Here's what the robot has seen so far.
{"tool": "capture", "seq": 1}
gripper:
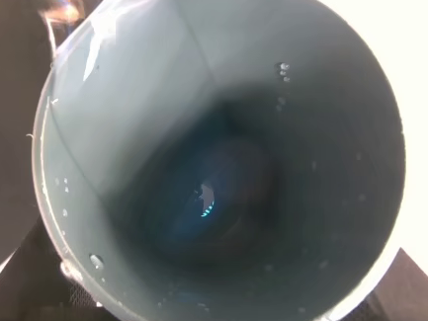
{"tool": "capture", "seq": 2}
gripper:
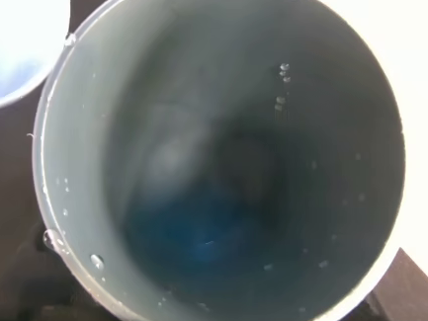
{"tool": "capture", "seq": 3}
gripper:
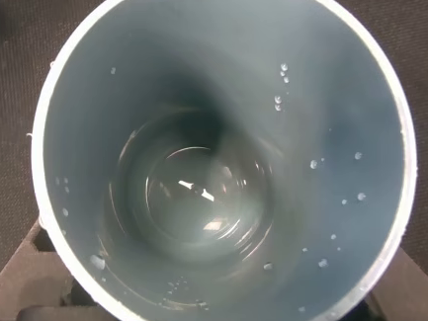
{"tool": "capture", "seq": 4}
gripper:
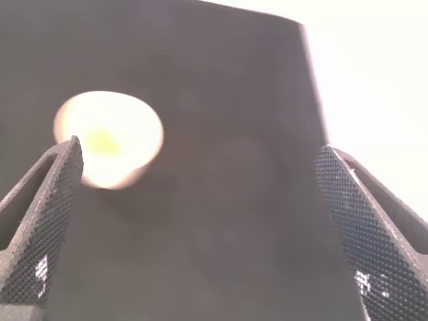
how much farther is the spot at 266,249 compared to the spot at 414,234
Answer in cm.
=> 31.5 centimeters
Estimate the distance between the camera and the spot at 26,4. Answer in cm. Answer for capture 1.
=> 20.1 centimeters
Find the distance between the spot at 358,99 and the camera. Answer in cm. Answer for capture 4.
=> 50.6 centimeters
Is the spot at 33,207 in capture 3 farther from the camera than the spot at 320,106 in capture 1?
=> Yes
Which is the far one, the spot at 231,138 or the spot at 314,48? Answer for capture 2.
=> The spot at 231,138
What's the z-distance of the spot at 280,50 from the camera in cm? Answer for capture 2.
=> 8.7 centimeters
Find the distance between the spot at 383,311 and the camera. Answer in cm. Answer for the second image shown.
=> 6.8 centimeters
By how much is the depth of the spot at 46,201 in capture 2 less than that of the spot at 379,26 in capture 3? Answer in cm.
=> 13.4 centimeters
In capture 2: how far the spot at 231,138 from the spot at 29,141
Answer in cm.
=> 15.5 centimeters
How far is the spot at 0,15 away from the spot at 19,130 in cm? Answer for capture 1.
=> 8.7 centimeters
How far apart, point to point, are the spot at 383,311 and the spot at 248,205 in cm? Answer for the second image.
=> 7.6 centimeters
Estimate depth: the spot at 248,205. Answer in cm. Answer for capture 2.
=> 14.0 centimeters
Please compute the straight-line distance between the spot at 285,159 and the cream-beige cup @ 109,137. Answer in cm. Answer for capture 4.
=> 25.9 centimeters
